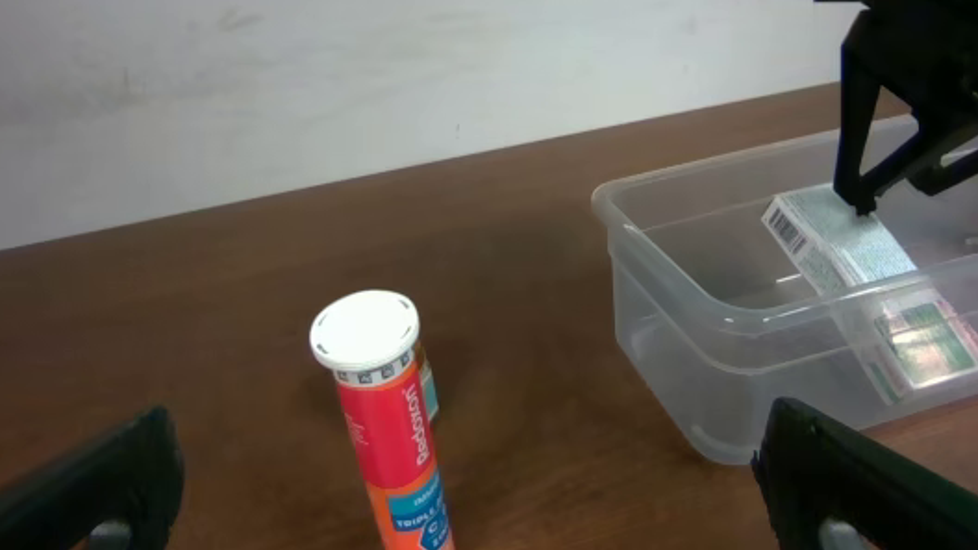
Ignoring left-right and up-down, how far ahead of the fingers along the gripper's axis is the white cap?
Along where the gripper points, the separation between its tips and the white cap is 7.9 cm.
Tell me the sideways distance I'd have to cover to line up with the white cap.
The horizontal offset in the image from the tool tip to the white cap is 3.3 cm left.
